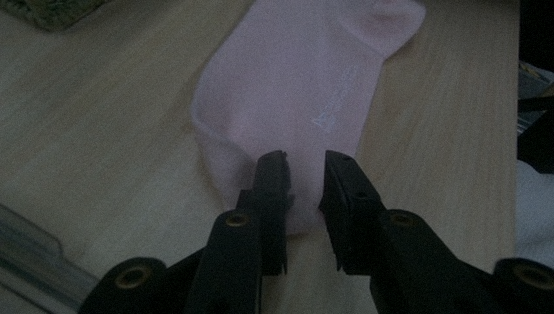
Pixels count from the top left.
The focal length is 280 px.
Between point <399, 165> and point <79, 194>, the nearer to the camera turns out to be point <79, 194>.
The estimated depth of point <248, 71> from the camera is 0.126m.
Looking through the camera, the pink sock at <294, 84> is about 0.130m away.
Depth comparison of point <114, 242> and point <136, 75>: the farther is point <136, 75>.
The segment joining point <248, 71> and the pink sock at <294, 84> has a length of 0.021m.
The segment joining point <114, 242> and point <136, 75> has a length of 0.074m.
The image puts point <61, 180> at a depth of 0.102m.
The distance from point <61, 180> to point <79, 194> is 0.009m.
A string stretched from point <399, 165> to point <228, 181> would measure 0.085m.
